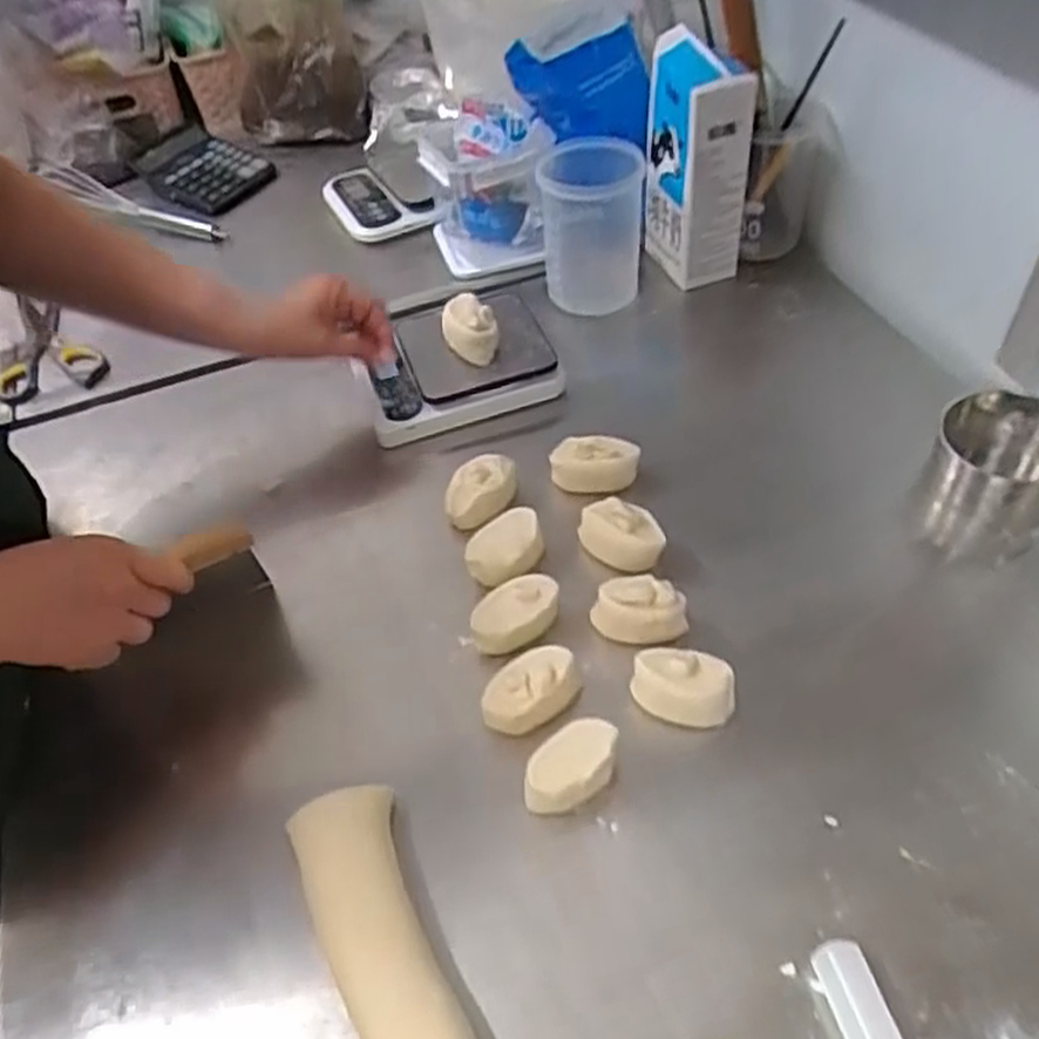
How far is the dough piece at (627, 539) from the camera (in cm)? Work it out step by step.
Opposite edges: (578, 536), (665, 536)
Actual span ~ 6.5 cm
Span in pixels = 665 - 578 = 87 px
Focal length ~ 890 px
Depth = focal length * actual span / span in pixels = 890 * 6.5 / 87 = 66.5 cm
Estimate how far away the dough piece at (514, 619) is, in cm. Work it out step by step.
Opposite edges: (471, 635), (559, 590)
Actual span ~ 6.9 cm
Span in pixels = sqrt((559 - 471)**2 + (635 - 590)**2) = 99 px
Depth = focal length * actual span / span in pixels = 890 * 6.9 / 99 = 62.0 cm
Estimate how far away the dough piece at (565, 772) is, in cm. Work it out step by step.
Opposite edges: (525, 805), (618, 730)
Actual span ~ 7.3 cm
Span in pixels = sqrt((618 - 525)**2 + (805 - 730)**2) = 119 px
Depth = focal length * actual span / span in pixels = 890 * 7.3 / 119 = 54.6 cm
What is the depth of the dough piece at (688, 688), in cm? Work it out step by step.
Opposite edges: (629, 688), (735, 688)
Actual span ~ 6.9 cm
Span in pixels = 735 - 629 = 106 px
Depth = focal length * actual span / span in pixels = 890 * 6.9 / 106 = 57.9 cm
